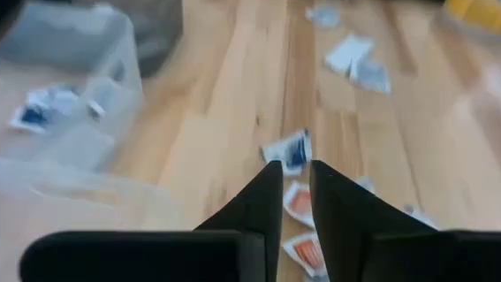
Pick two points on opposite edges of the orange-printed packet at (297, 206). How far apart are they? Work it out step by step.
Real size ≈ 3.4 cm
Endpoints: (294, 181), (299, 221)
Size in pixels = √((299 − 294)² + (221 − 181)²) = 40 px
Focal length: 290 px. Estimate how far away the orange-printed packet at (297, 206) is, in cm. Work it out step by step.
Depth = focal length × real size ÷ size in pixels = 290 × 3.4 ÷ 40 = 24.6 cm
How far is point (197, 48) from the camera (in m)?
0.352
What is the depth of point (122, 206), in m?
0.216
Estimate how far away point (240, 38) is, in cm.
37.2
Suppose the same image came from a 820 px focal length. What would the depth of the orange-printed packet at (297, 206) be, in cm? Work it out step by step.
Depth = focal length × real size ÷ size in pixels = 820 × 3.4 ÷ 40 = 69.7 cm
